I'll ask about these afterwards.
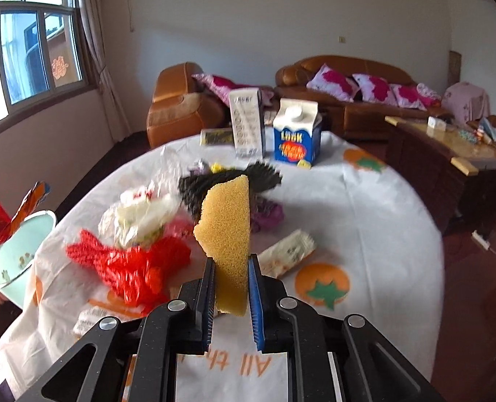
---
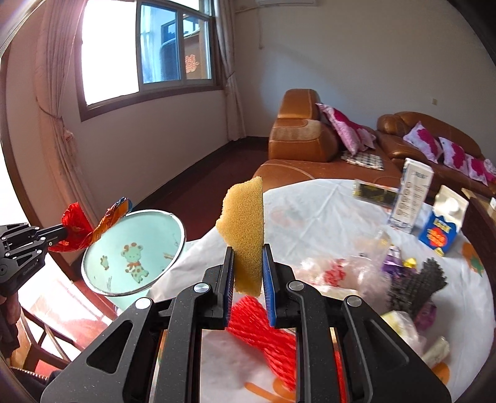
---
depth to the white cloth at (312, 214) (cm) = 33.4
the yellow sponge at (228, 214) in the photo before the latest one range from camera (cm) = 13.2
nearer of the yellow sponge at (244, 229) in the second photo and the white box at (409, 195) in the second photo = yellow sponge
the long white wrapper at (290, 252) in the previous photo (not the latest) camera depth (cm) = 20.8
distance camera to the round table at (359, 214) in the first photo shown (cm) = 26.8
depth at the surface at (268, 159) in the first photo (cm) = 42.2
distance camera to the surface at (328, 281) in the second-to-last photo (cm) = 19.5
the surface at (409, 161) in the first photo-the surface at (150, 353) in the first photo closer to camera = surface at (150, 353) in the first photo
